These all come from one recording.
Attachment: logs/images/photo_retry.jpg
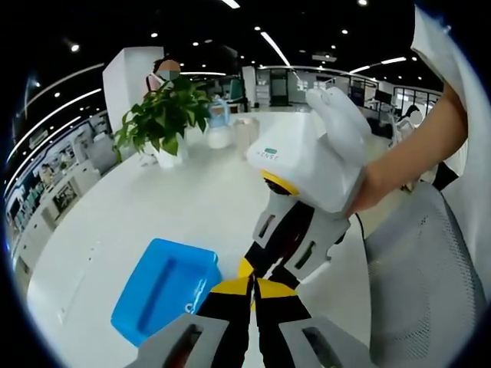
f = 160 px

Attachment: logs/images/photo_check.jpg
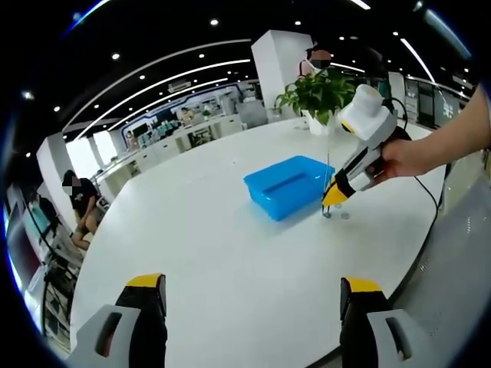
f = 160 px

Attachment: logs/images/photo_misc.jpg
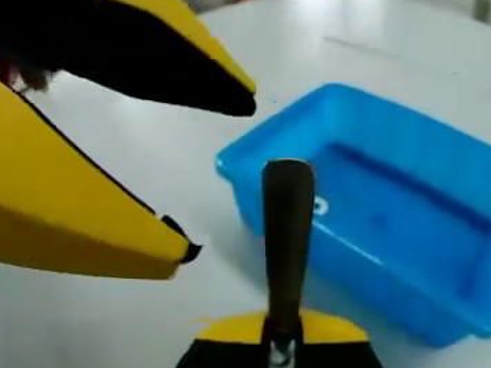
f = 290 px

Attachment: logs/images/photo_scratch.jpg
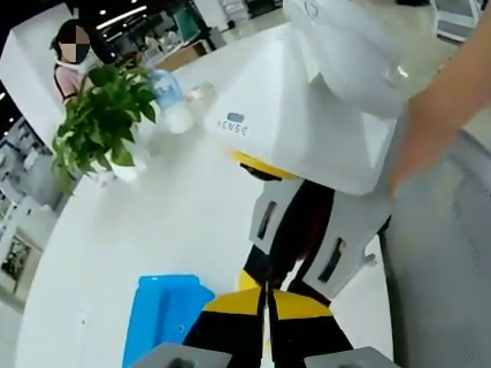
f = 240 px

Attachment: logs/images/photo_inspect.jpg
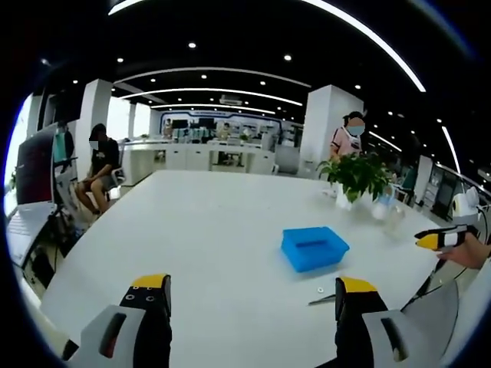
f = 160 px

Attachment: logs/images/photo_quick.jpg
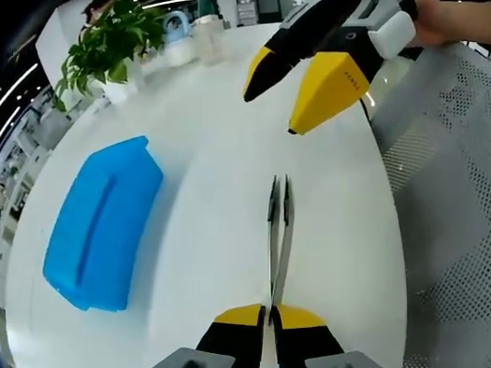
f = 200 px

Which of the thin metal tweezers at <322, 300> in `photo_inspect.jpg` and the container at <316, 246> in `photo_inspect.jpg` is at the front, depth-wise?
The thin metal tweezers
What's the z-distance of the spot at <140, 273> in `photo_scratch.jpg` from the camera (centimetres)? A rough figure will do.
43cm
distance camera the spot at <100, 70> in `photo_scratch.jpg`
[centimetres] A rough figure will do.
50cm
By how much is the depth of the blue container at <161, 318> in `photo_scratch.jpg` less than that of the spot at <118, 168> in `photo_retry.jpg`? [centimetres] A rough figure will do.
34cm
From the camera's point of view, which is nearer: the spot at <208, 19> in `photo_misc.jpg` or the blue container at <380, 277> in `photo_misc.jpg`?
The blue container at <380, 277> in `photo_misc.jpg`
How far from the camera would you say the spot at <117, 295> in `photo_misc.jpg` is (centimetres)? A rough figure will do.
17cm
